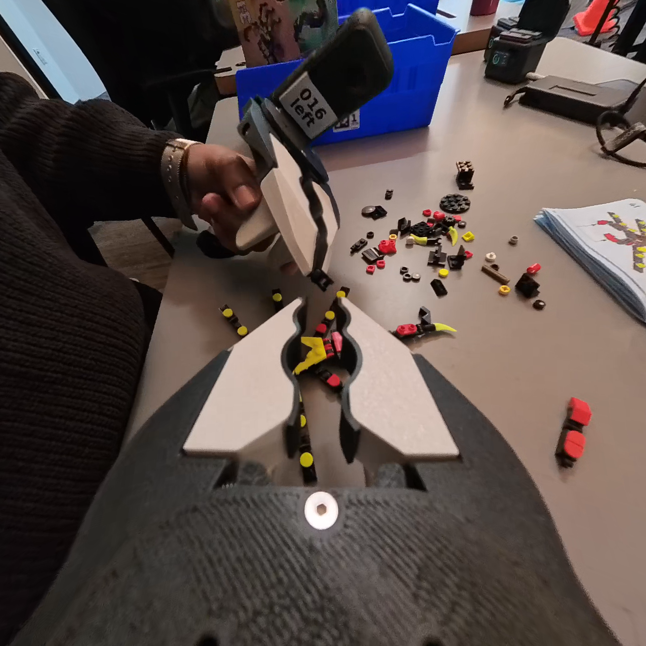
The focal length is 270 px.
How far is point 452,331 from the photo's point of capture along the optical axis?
0.216m

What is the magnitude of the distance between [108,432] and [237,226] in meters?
0.170

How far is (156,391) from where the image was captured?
21.4 centimetres

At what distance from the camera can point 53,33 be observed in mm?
2565

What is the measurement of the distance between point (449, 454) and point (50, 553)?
22.3 cm

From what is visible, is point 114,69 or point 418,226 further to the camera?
point 114,69

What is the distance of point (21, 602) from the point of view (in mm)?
140

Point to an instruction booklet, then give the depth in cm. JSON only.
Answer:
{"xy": [601, 251], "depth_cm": 22.9}

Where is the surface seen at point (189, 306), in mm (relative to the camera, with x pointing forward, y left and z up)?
(262, 129, 16)

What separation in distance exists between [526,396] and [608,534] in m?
0.074

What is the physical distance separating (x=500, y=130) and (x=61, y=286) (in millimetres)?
539

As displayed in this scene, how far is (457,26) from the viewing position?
2.032 ft

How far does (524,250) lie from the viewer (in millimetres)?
255

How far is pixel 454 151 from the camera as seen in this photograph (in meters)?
0.370

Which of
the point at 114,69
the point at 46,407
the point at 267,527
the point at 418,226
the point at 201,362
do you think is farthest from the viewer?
the point at 114,69

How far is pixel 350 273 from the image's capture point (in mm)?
265

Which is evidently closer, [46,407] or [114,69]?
[46,407]

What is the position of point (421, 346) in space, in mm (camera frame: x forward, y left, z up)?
(212, -77, -19)

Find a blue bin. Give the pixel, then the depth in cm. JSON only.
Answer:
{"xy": [402, 87], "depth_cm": 36.8}
